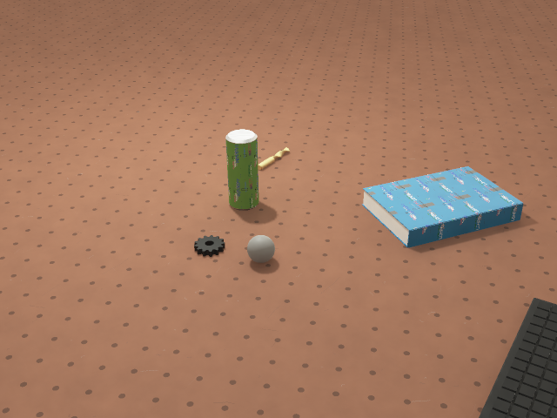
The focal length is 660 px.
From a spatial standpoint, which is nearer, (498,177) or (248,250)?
(248,250)

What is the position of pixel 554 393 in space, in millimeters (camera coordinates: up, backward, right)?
(-212, -759, 318)

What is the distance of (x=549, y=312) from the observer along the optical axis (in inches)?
34.88

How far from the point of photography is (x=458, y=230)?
1075mm

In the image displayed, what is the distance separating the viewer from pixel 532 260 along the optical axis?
1.016 m

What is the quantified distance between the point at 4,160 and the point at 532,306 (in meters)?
1.029

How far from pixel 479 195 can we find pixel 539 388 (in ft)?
1.421

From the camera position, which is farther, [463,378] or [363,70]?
[363,70]

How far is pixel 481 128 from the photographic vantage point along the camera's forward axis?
146.4cm

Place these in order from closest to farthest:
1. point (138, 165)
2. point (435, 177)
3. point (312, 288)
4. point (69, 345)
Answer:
point (69, 345) < point (312, 288) < point (435, 177) < point (138, 165)

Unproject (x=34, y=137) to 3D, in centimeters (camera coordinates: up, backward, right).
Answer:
(15.7, -144.1, -53.3)

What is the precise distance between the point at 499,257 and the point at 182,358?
1.687ft

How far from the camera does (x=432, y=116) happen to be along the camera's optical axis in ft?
5.013

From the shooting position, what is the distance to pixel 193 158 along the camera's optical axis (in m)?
1.340

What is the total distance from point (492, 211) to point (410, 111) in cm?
52.4

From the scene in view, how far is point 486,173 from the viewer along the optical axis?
127.2 centimetres

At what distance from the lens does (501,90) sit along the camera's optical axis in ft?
5.499
